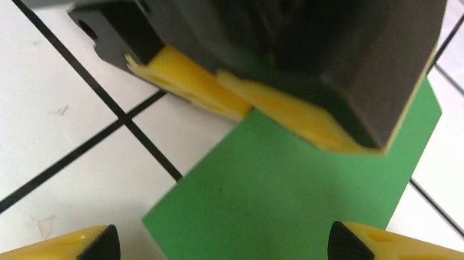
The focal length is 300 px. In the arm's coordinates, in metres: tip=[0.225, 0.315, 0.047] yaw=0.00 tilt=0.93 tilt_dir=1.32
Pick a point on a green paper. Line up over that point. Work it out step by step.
Green paper: at (243, 227)
Going straight down, the gripper lands at: (196, 247)
Error right in the image ~ 0.021 m
Error up in the image ~ 0.009 m
Image right, in the arm's axes = (cos(yaw), sin(yaw)) = (cos(0.00), sin(0.00)) = (1.000, 0.000)
Image up, in the arm's axes = (-sin(yaw), cos(yaw)) = (0.000, 1.000)
Move = error right * image right + error up * image up = 0.021 * (1.000, 0.000) + 0.009 * (0.000, 1.000) = (0.021, 0.009) m
Target = tip + move = (0.225, 0.315) + (0.021, 0.009) = (0.246, 0.324) m
Distance to move = sqrt(0.021**2 + 0.009**2) = 0.023 m
Lined up before the move (within 0.02 m)? 0.023 >= 0.02, so no
